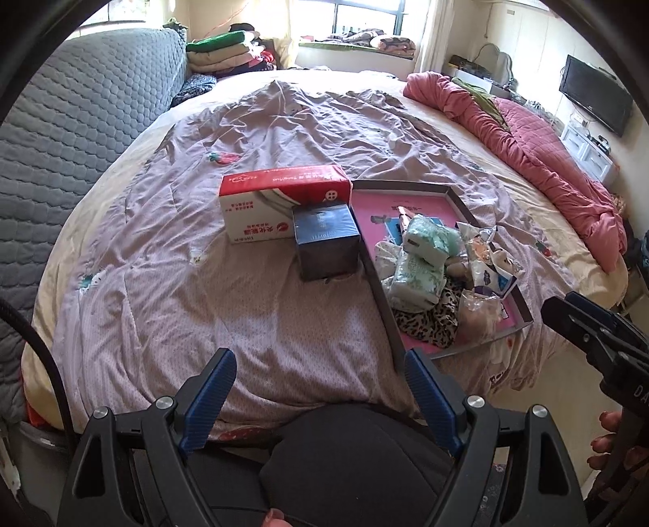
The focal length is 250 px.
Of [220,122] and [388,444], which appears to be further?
[220,122]

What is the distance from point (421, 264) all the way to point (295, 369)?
0.586 feet

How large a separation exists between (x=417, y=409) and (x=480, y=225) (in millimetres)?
351

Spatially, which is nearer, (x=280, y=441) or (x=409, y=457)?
(x=409, y=457)

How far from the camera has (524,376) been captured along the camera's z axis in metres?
0.30

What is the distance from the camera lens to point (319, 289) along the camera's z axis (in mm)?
313

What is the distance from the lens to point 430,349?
0.847ft

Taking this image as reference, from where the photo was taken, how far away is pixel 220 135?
20.70 inches

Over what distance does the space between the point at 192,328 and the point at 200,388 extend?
0.21m

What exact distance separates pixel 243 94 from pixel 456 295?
113.3 centimetres

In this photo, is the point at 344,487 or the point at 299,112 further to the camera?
the point at 299,112

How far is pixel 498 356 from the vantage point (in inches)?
11.03

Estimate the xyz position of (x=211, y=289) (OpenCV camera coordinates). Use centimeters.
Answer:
(-14.2, 0.7, 29.6)

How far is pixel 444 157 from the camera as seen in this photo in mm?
541

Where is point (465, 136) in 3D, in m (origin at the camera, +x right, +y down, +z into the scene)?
(0.565, -0.578, 0.733)

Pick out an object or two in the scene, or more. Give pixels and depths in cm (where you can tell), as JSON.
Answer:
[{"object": "bunched pink quilt", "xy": [538, 161]}, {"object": "red-and-white tissue box", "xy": [267, 203], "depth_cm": 30.4}, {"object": "wrinkled mauve sheet", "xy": [309, 134], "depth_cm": 54.5}, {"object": "dark blue box", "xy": [326, 243], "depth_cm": 27.9}, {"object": "shallow pink-lined tray", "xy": [442, 192], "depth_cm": 42.4}]

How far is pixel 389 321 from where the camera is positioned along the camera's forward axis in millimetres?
263

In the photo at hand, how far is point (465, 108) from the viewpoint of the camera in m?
0.74
